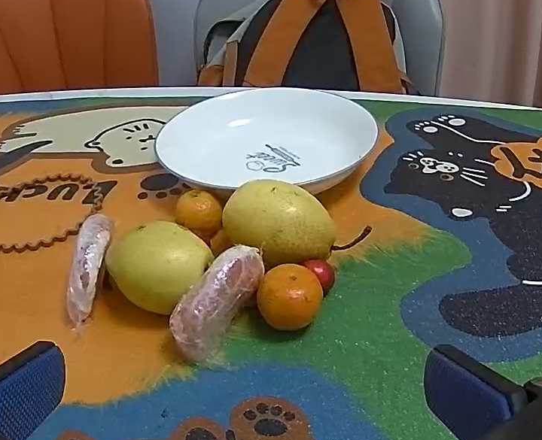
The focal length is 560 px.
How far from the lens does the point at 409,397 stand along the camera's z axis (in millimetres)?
315

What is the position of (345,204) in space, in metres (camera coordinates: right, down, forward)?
(0.064, -0.013, 0.483)

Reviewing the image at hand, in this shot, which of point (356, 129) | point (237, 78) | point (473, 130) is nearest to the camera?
point (356, 129)

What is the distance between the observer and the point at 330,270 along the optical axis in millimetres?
388

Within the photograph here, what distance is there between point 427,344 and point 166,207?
26.2 centimetres

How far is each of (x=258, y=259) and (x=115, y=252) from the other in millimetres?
100

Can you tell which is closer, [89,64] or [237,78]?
[237,78]

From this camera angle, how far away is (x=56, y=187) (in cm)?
54.4

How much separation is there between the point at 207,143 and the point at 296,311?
0.261m

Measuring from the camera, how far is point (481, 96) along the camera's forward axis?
1.697 metres

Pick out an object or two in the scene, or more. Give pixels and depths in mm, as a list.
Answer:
- small red fruit (322, 273): 382 mm
- backpack (321, 44): 907 mm
- white plate (268, 141): 574 mm

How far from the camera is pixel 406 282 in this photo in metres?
0.399

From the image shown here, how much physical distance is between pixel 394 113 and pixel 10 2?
99.4cm

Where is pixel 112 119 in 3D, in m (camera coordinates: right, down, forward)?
(-0.196, -0.125, 0.672)

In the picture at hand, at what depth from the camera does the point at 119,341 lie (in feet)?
1.202

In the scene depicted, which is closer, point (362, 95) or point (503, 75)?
point (362, 95)

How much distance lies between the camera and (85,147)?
613mm

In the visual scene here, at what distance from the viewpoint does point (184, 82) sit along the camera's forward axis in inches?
53.07
